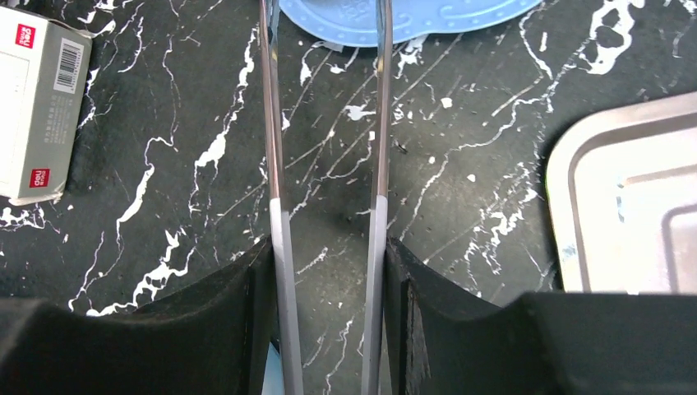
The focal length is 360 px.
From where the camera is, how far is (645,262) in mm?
211

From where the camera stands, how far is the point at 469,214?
223mm

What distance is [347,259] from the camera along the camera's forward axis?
9.26 inches

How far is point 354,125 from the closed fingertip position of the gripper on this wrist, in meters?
0.101

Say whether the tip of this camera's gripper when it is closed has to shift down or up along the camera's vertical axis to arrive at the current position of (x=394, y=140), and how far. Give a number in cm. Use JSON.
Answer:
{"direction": "up", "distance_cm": 5.6}

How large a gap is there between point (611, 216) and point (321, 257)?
179mm

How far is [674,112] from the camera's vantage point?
0.193 m

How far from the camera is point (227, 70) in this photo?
232mm

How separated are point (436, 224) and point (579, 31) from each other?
139 millimetres

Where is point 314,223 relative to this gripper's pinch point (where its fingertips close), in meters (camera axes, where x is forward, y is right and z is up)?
(0.086, -0.015, 0.003)

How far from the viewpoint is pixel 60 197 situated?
10.12 inches

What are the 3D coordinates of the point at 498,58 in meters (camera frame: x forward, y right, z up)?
(0.211, 0.089, 0.085)

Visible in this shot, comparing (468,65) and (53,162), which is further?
(53,162)

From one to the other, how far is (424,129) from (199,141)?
0.489 ft

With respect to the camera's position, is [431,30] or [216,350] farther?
[431,30]

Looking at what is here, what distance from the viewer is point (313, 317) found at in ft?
0.795

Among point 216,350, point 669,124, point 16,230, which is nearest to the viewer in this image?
point 216,350

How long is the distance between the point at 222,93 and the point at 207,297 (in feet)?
0.608

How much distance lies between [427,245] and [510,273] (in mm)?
54

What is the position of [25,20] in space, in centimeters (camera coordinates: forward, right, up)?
(20.8, -19.1, 10.6)

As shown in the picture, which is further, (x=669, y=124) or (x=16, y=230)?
(x=16, y=230)

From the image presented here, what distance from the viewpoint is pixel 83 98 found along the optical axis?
247 millimetres

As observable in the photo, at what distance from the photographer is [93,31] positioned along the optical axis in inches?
9.48

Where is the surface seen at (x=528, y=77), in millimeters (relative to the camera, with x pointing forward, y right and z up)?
(211, 107, 73)

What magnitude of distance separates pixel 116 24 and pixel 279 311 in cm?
23.6

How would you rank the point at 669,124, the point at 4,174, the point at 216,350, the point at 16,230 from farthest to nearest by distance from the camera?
the point at 16,230
the point at 4,174
the point at 669,124
the point at 216,350

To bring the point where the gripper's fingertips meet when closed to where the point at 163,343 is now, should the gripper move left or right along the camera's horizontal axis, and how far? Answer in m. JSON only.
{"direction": "left", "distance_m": 0.021}
